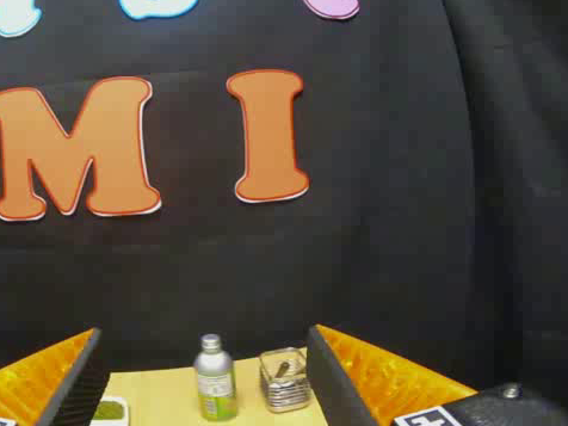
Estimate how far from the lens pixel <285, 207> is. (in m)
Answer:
approx. 0.813m
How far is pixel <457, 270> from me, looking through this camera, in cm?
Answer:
approx. 95.5cm
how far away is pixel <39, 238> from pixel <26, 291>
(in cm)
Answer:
approx. 15.0cm
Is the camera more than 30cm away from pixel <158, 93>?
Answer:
yes
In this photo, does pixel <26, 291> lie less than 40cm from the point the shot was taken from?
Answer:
no
